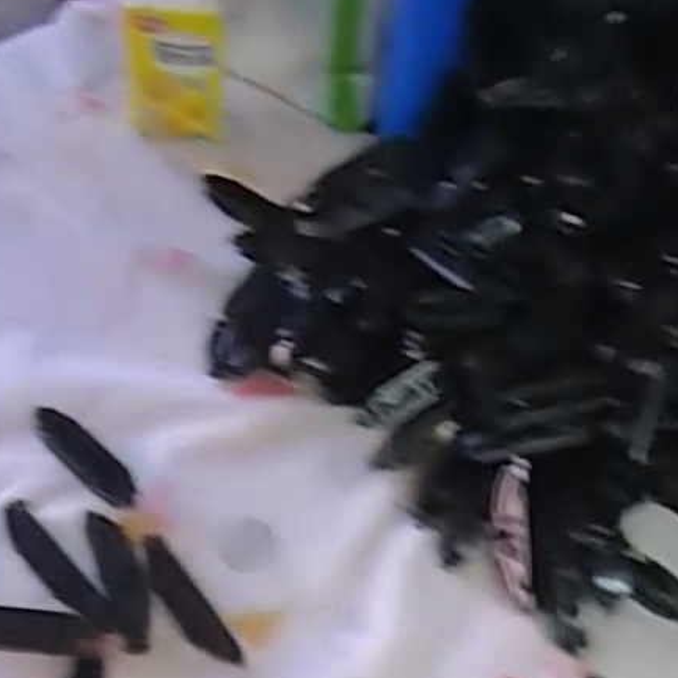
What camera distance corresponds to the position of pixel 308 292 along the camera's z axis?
56.0 centimetres

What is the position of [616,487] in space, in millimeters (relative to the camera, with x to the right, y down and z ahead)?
(153, 82, 505)

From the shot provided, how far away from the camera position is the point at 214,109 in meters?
0.66

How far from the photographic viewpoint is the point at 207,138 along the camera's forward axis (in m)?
0.68

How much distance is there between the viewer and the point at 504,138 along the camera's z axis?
0.59m

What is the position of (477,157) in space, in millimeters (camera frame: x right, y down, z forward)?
(90, -118, 601)

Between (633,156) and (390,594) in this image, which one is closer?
(390,594)

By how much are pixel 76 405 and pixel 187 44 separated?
268 mm

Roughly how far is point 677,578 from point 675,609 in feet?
0.05

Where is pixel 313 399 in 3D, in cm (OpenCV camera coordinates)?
(-1.5, 3.6, 54.4)

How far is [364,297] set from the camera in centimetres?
55.0

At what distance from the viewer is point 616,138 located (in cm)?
55.4

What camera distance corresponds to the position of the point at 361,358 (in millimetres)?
539

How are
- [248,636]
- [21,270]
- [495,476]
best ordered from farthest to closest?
[21,270], [495,476], [248,636]

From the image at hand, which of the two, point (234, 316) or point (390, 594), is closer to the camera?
point (390, 594)

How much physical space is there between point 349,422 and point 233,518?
9.1 centimetres

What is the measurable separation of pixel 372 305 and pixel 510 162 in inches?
5.23

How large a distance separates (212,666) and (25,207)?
13.72 inches

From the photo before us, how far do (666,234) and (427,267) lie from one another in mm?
136

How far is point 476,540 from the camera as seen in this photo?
0.49 meters

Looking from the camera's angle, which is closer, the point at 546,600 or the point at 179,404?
the point at 546,600

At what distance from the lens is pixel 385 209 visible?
1.980 ft

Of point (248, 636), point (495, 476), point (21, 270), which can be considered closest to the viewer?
point (248, 636)
